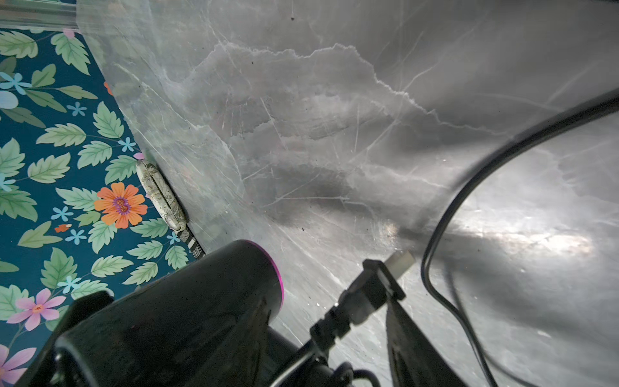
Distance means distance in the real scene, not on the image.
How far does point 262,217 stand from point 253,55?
16.9 cm

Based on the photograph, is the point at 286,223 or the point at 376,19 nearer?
the point at 376,19

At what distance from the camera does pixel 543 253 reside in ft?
0.378

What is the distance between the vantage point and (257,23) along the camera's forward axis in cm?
17.1

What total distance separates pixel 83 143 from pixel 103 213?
149 millimetres

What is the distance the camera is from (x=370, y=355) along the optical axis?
0.816 feet

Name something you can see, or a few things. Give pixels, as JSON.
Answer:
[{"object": "plug", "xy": [365, 298]}, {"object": "loose cord", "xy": [425, 261]}]

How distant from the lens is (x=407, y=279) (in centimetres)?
17.6

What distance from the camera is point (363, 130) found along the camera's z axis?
15.0 cm

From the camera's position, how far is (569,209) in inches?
4.04

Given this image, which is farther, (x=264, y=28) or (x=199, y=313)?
(x=264, y=28)

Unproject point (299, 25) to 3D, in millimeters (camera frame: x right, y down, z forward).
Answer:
(-14, -105, 150)

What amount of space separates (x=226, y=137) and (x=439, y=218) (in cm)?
23.6

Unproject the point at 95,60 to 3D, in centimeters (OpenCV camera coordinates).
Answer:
(-50.7, -26.8, 49.0)

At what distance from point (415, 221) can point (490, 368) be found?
0.119 meters

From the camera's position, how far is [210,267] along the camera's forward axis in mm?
163

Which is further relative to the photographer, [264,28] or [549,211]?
[264,28]

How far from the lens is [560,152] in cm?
9.7
